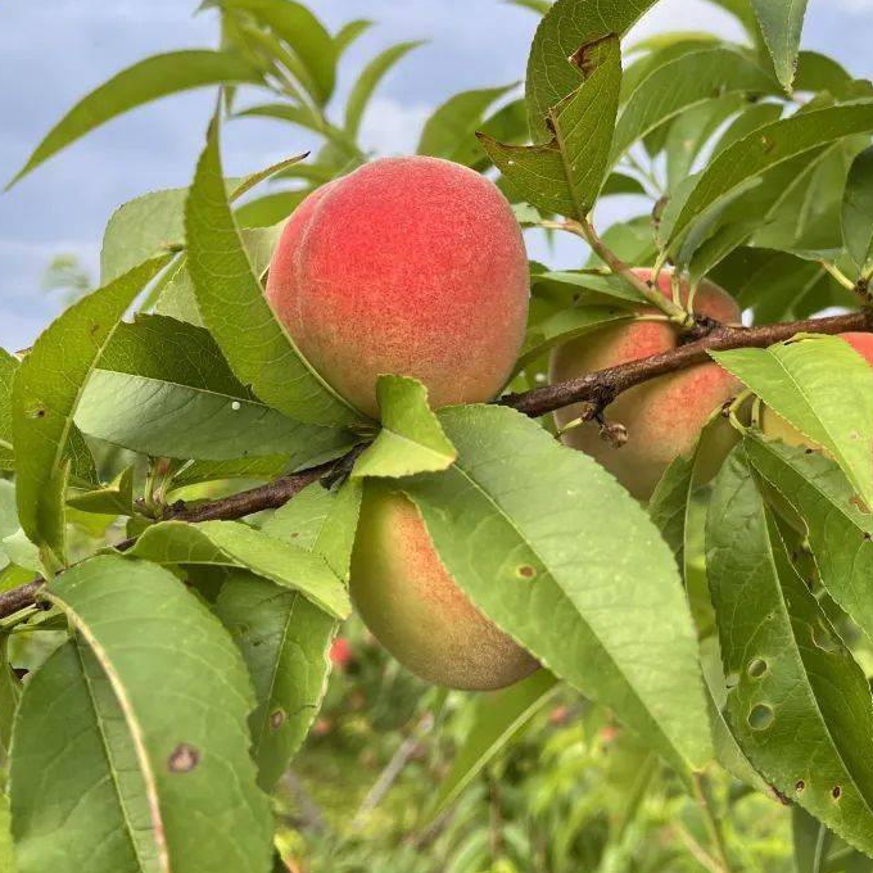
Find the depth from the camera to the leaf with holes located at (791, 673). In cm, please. 42 cm from the camera.
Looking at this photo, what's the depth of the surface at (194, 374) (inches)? I'd estimate 17 in.
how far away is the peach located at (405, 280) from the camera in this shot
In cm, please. The camera is 42 cm from the peach located at (405, 280).
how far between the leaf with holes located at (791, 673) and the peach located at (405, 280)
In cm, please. Estimated: 13 cm.
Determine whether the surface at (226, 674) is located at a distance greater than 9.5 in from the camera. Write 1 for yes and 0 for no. 1
